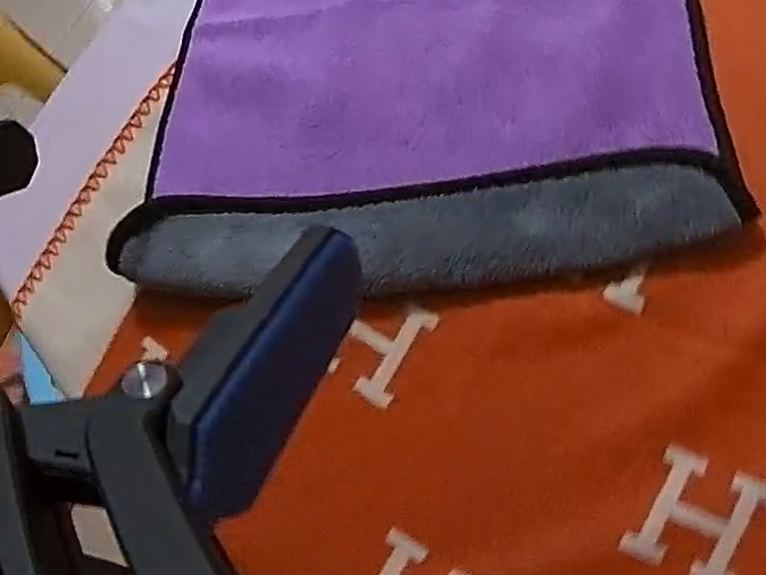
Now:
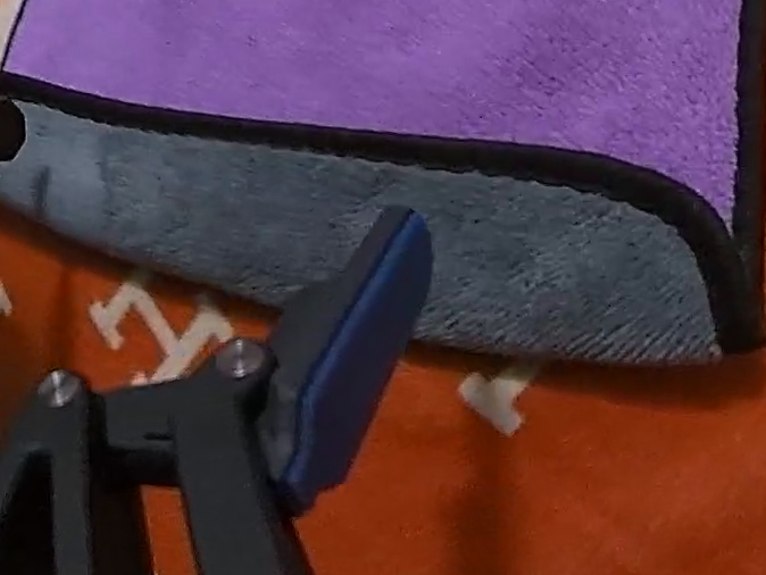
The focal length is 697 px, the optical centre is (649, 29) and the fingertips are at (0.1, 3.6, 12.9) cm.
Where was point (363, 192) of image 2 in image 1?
[521, 202]
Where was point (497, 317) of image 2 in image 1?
[623, 238]
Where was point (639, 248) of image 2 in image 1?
[687, 183]
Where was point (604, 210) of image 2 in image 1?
[663, 171]
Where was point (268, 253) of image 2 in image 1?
[468, 252]
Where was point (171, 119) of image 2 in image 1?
[363, 197]
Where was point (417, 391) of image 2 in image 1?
[577, 304]
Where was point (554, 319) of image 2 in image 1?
[654, 229]
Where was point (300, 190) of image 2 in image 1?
[477, 213]
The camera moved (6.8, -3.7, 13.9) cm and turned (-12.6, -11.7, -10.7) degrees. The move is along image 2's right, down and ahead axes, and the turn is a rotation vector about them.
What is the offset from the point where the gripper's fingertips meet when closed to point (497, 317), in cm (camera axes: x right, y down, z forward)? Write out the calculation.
Match in image 1: (623, 238)
Lens distortion: significant, but it mostly cancels in the depth
Without the rotation = (623, 238) rotated by (12.6, 11.7, 10.7) degrees = (741, 85)
Parallax in x = 741 - 497 = 244 px
Pixels from centre = 741 - 649 = 92 px
Depth = (focal length * move right - pixels from centre * move ahead) / parallax = (697 * 6.8 - 92 * 13.9) / 244 = (4739.6 - 1278.8) / 244 = 3460.8 / 244 = 14.2 cm
Right of the camera ≈ -3.4 cm
Down from the camera ≈ 6.4 cm
From the fingertips = (right, down, depth) - fingertips = (-3.4, 6.4, 14.2) - (0.1, 3.6, 12.9) = (-3.5, 2.8, 1.3) cm
If I closed now, would that point be between the fingertips? no
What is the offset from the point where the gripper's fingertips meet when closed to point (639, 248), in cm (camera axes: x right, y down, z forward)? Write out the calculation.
Match in image 1: (687, 183)
Lens distortion: small
Without the rotation = (687, 183) rotated by (12.6, 11.7, 10.7) degrees = (815, 48)
Parallax in y = 48 - 248 = -200 px
Pixels from centre = 48 - 29 = 19 px
Depth = (focal length * move down - pixels from centre * move ahead) / parallax = (697 * (-3.7) - 19 * 13.9) / (-200) = (-2578.9 - 264.1) / (-200) = -2843 / (-200) = 14.2 cm
Right of the camera = (x - centre x) * depth / focal length = (639 - 649) * 14.2 / 697 = -0.2 cm
Down from the camera = (y - centre y) * depth / focal length = (248 - 29) * 14.2 / 697 = 4.5 cm
From the fingertips = (right, down, depth) - fingertips = (-0.2, 4.5, 14.2) - (0.1, 3.6, 12.9) = (-0.3, 0.9, 1.3) cm
If I closed now, would that point be between the fingertips? maybe
